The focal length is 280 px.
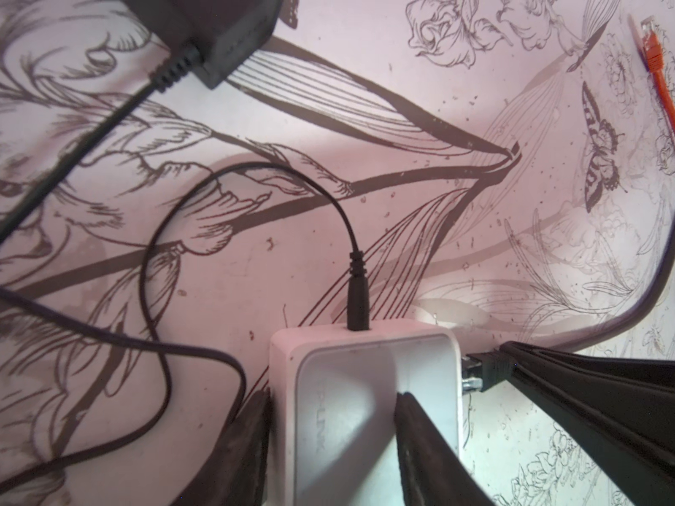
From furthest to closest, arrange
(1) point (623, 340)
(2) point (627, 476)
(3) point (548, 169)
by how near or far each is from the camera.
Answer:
(1) point (623, 340) > (3) point (548, 169) > (2) point (627, 476)

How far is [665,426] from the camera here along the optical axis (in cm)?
9.3

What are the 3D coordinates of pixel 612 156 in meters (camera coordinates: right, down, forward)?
(0.215, -0.071, 0.225)

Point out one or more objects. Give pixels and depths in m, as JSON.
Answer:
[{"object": "white switch", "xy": [338, 394], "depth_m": 0.085}]

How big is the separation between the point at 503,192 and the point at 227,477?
0.17 meters

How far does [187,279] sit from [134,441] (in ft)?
0.15

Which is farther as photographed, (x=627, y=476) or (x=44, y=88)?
(x=627, y=476)

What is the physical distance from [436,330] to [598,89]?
9.80 inches

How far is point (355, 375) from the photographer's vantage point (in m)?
0.09

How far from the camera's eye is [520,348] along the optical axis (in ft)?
0.47

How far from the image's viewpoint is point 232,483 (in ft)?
0.21

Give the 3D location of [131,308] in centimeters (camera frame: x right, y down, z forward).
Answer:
(-6.2, 1.5, 8.4)

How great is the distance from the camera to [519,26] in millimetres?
181

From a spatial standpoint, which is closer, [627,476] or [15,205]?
[15,205]

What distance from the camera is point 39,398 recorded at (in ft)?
0.24

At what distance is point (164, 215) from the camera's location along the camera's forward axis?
0.292 ft

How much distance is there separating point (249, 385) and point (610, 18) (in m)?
0.37

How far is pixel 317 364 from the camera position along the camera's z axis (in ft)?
0.27
